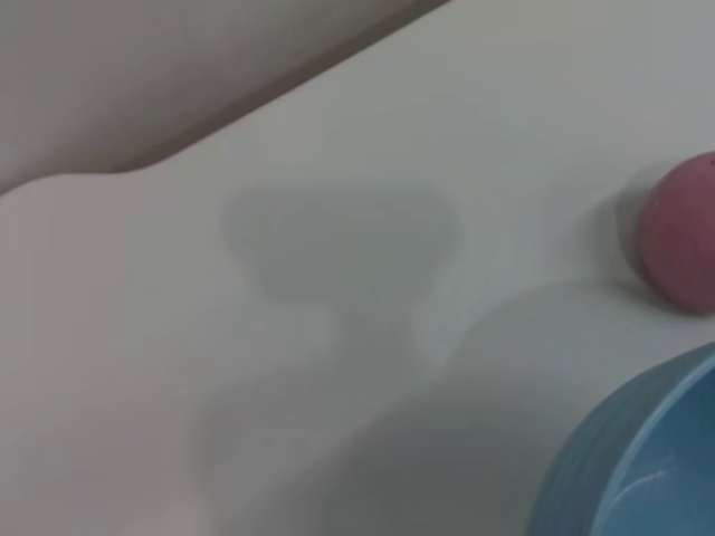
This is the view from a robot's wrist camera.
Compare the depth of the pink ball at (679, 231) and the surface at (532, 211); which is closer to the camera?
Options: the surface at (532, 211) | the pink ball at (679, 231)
the pink ball at (679, 231)

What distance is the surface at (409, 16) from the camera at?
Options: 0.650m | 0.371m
0.371m

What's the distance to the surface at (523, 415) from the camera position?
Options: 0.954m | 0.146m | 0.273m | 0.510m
0.273m

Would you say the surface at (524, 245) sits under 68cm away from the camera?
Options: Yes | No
Yes

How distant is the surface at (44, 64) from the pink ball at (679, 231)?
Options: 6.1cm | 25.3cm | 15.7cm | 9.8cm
25.3cm

